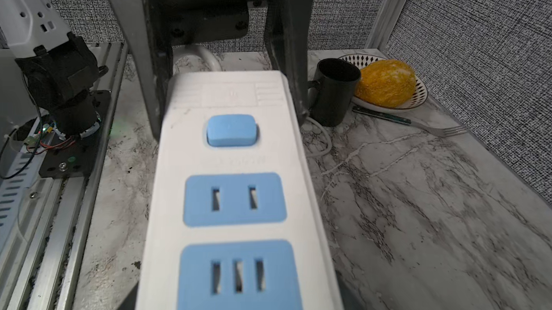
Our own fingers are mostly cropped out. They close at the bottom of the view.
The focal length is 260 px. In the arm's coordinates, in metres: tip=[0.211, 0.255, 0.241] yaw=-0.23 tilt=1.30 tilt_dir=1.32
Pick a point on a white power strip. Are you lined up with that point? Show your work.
White power strip: pixel (241, 309)
Where the gripper would land, going straight down: (245, 291)
Gap right in the picture ~ -0.004 m
Gap up in the picture ~ -0.013 m
Picture right, in the arm's axes = (cos(yaw), sin(yaw)) = (cos(-0.23), sin(-0.23)) = (0.974, -0.228)
Picture up, in the arm's axes = (-sin(yaw), cos(yaw)) = (0.228, 0.974)
Move = gap right * picture right + gap up * picture up = -0.004 * (0.974, -0.228) + (-0.013) * (0.228, 0.974) = (-0.007, -0.012) m
Target = tip + move = (0.211, 0.255) + (-0.007, -0.012) = (0.204, 0.243) m
Distance to move = sqrt((-0.007)**2 + (-0.012)**2) = 0.014 m
Lined up (within 0.02 m)? 0.014 < 0.02, so yes
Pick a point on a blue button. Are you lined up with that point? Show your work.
Blue button: pixel (233, 130)
Where the gripper would land, going straight down: (245, 291)
Gap right in the picture ~ -0.009 m
Gap up in the picture ~ 0.050 m
Picture right, in the arm's axes = (cos(yaw), sin(yaw)) = (cos(-0.23), sin(-0.23)) = (0.974, -0.228)
Picture up, in the arm's axes = (-sin(yaw), cos(yaw)) = (0.228, 0.974)
Move = gap right * picture right + gap up * picture up = -0.009 * (0.974, -0.228) + 0.050 * (0.228, 0.974) = (0.003, 0.051) m
Target = tip + move = (0.211, 0.255) + (0.003, 0.051) = (0.214, 0.306) m
Distance to move = sqrt(0.003**2 + 0.051**2) = 0.051 m
Lined up (within 0.02 m)? 0.051 >= 0.02, so no
